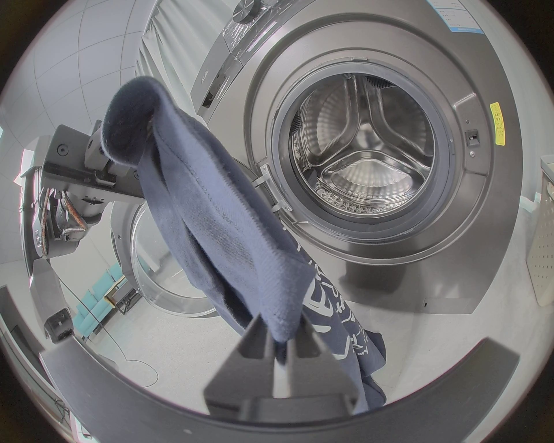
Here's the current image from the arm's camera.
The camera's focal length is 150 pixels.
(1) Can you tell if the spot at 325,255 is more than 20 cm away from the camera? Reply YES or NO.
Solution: YES
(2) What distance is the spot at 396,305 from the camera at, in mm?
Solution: around 325 mm
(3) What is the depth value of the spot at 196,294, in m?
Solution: around 0.352 m
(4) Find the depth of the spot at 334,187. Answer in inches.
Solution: around 22.0 in
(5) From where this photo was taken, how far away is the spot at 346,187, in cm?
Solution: around 52.3 cm
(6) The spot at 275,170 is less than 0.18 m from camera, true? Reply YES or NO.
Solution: NO
